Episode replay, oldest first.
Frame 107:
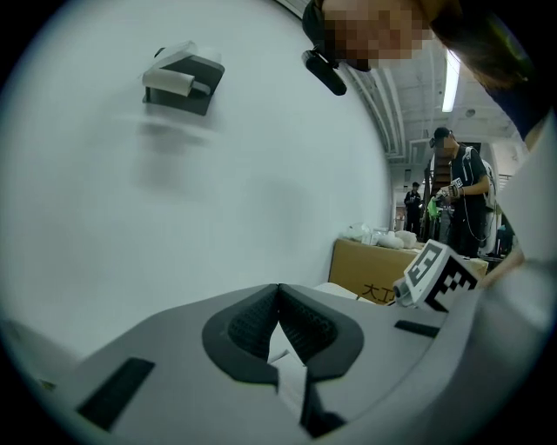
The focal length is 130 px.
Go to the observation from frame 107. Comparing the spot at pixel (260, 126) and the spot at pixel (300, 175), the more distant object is the spot at pixel (300, 175).
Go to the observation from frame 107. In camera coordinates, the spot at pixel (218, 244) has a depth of 34.8 cm.
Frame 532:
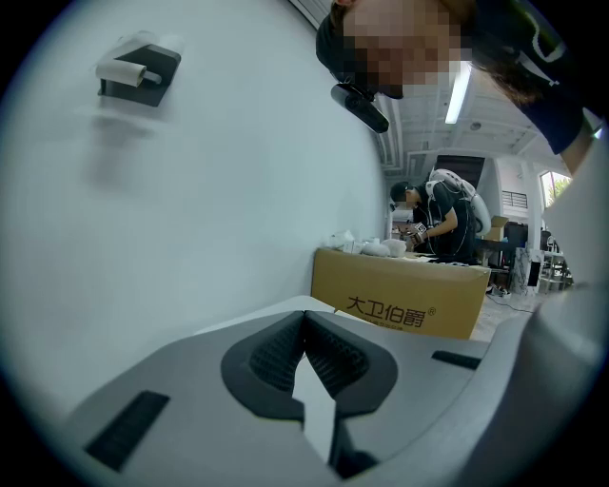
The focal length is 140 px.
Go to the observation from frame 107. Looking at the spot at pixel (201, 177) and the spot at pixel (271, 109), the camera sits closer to the spot at pixel (201, 177).
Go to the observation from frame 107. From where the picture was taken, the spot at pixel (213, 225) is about 33.6 cm away.
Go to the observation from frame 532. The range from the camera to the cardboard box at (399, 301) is 52.8 cm.
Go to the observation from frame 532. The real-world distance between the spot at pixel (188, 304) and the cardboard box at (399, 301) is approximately 75.9 cm.
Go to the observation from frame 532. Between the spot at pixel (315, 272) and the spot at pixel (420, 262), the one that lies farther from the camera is the spot at pixel (315, 272).
